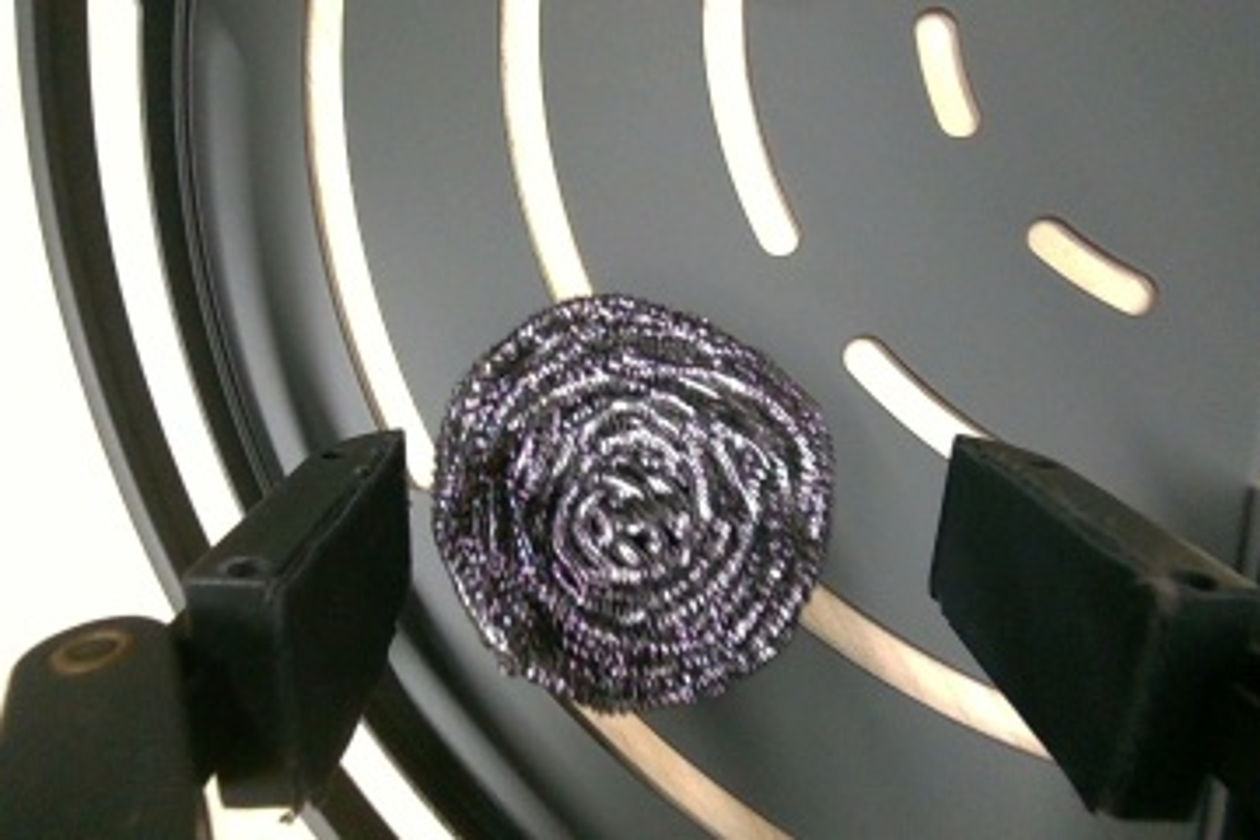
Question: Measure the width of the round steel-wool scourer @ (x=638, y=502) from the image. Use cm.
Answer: 5.7

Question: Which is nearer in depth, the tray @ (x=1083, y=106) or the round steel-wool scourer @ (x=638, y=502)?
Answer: round steel-wool scourer

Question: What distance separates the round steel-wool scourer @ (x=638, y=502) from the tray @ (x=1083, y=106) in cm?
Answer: 11.7

